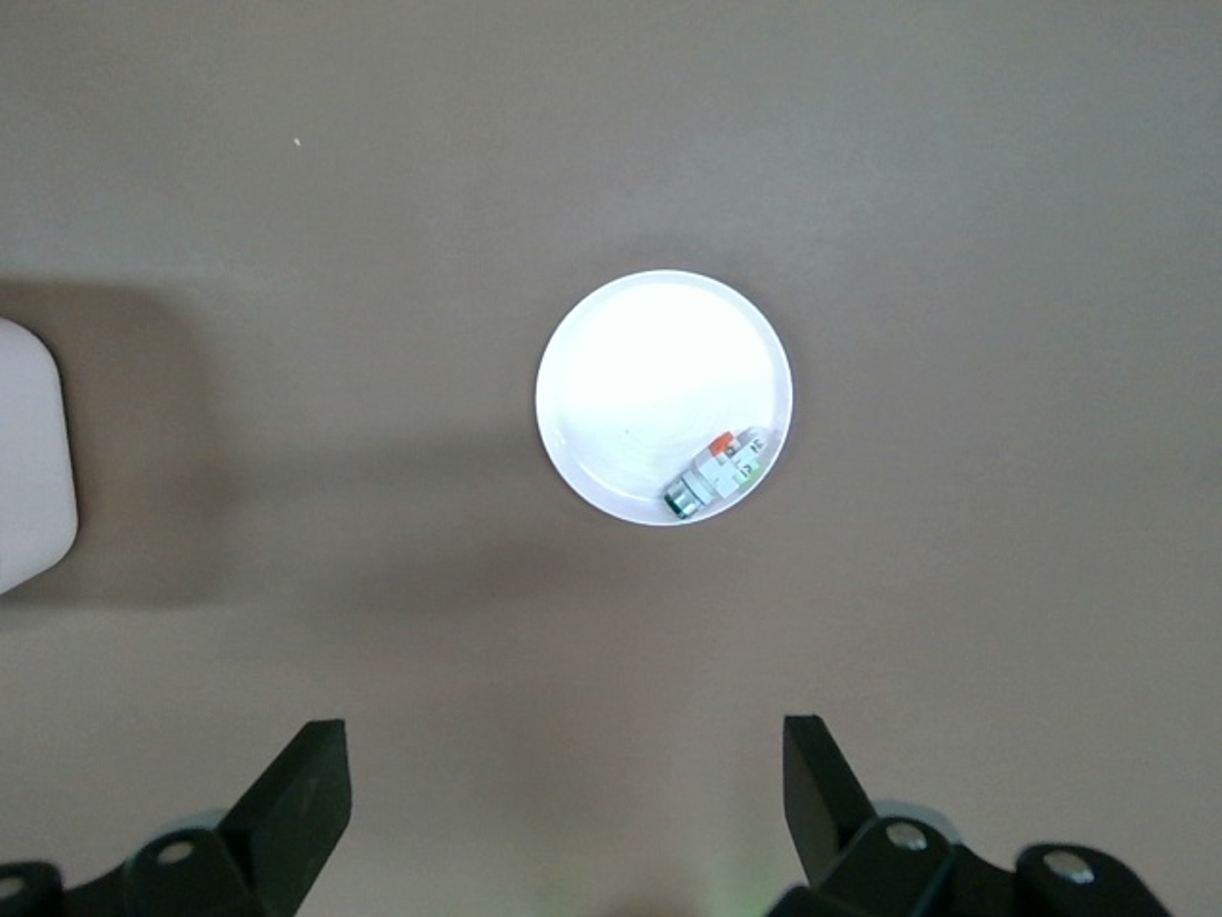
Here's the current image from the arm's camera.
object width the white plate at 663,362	7.3 in
